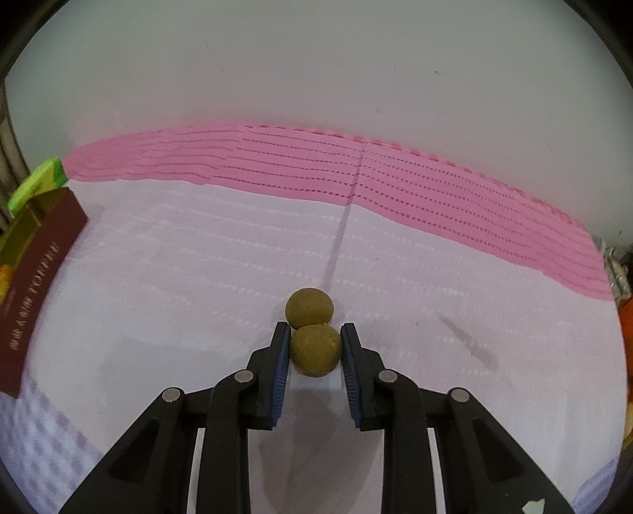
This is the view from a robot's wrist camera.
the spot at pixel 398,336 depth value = 0.138 meters.
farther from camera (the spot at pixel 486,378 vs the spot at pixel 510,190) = The spot at pixel 510,190.
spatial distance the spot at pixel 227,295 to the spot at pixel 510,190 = 0.371 meters.
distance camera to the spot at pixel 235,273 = 0.159 meters.
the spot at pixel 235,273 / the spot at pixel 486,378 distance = 0.185 meters.
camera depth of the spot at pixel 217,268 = 0.161 meters.
